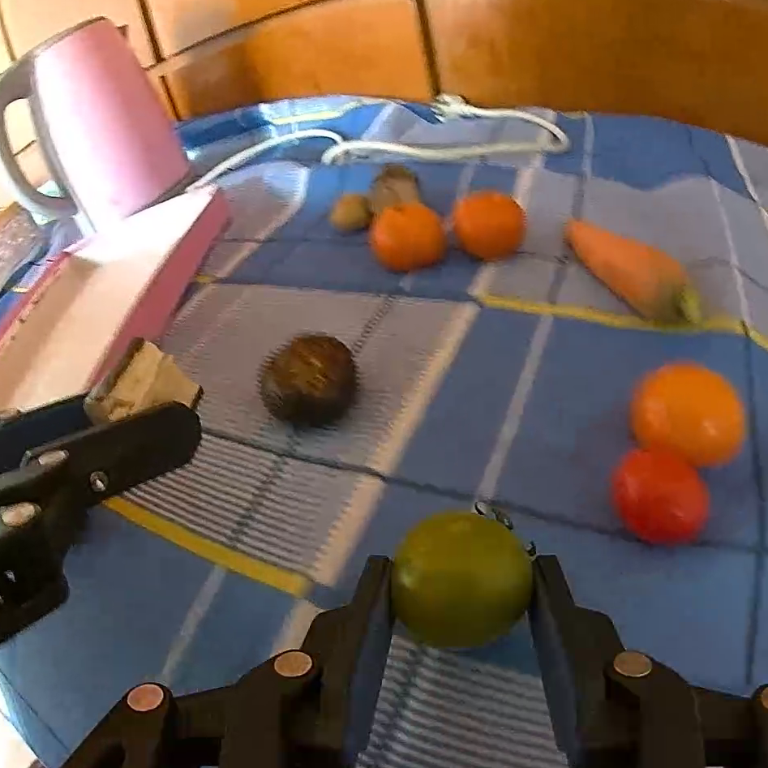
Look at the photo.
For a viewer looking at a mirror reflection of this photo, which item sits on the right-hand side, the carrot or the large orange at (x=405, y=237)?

the large orange

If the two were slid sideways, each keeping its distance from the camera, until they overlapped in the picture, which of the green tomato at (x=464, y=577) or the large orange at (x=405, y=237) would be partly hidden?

the large orange

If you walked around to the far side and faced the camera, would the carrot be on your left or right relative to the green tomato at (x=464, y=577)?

left

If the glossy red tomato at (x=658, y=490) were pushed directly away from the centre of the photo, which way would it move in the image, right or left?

right

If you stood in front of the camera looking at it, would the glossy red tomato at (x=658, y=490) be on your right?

no

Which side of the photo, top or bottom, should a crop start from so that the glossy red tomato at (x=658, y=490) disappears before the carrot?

bottom

